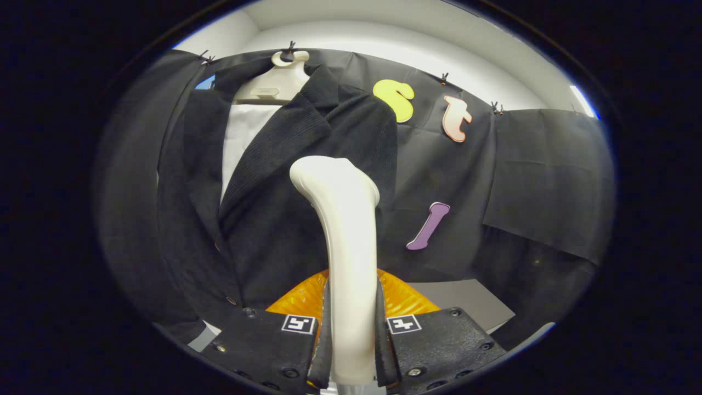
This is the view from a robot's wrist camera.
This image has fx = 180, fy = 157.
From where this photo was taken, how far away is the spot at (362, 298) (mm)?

~96 millimeters

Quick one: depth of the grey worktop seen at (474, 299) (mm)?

~417 millimeters

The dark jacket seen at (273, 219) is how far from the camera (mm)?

~200 millimeters

